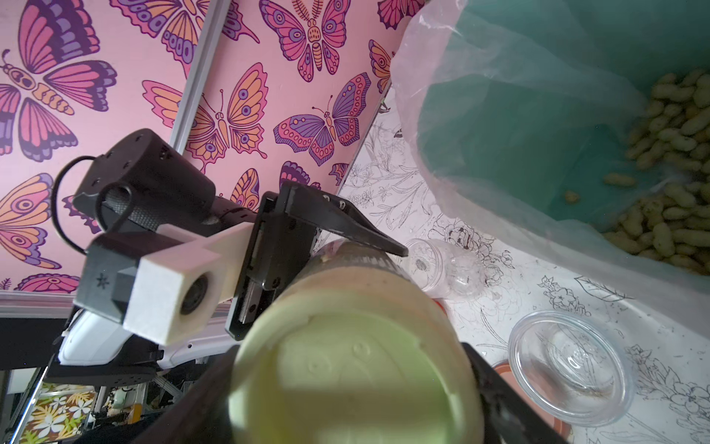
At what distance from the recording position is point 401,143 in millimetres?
563

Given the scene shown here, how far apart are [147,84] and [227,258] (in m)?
0.536

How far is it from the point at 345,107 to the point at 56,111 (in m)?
0.579

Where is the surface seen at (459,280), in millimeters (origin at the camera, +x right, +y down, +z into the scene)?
(176, 92, 396)

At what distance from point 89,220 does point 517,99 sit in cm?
77.6

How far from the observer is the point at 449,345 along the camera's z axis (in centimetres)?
6.6

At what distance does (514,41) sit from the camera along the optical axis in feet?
0.586

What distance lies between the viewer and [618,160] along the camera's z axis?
27.9cm

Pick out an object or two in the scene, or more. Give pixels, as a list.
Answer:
- green lid [354, 380]

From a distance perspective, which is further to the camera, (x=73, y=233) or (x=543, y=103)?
(x=73, y=233)

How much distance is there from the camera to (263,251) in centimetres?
16.8

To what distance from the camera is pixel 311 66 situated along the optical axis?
1.984 feet

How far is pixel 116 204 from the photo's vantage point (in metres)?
0.159

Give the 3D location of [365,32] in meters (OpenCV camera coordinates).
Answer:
(0.042, -0.435, 0.629)

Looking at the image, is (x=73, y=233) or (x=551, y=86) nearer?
(x=551, y=86)

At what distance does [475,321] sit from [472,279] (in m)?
0.056

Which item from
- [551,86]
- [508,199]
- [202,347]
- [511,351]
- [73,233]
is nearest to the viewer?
[508,199]

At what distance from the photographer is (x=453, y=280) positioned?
0.402 metres
